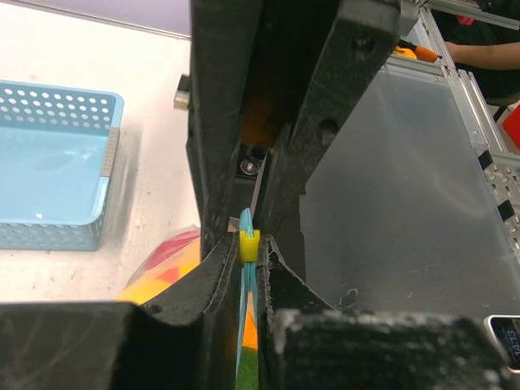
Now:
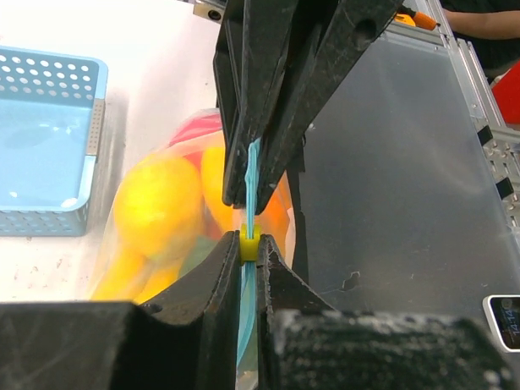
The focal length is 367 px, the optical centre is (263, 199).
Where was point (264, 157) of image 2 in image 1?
moved
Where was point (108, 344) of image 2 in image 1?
on the gripper
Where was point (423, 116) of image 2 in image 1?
[423, 142]
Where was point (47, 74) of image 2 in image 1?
[71, 107]
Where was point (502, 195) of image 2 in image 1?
[504, 217]
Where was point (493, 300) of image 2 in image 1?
[494, 320]
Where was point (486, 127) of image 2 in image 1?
[486, 152]
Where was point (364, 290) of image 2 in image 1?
[362, 307]
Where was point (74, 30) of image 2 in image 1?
[98, 70]
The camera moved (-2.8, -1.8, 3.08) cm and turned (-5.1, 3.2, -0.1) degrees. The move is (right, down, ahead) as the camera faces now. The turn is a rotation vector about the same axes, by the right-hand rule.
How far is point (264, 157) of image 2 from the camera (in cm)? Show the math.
Same point in image 1: it moved, so can't triangulate
Depth by eye: about 14.6 cm
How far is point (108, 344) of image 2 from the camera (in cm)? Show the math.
Same point in image 1: it moves with the camera, so can't triangulate
Depth by eye: about 3.1 cm
